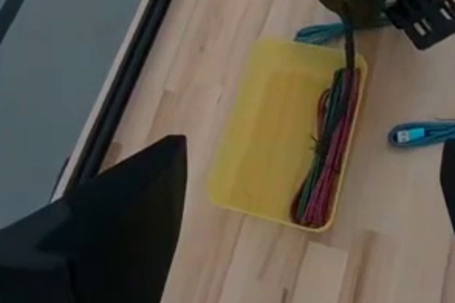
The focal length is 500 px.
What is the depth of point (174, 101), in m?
0.597
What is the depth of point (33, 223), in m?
0.067
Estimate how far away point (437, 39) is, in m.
0.487
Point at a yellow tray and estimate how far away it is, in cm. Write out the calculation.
Pixel: (263, 160)
Edge pixels: (265, 219), (312, 46)
Size in the image = sqrt((312 - 265)^2 + (219 - 46)^2) = 179 px
Real size ≈ 20.8 cm
Depth = focal length * real size / size in the image = 500 * 20.8 / 179 = 58.1 cm
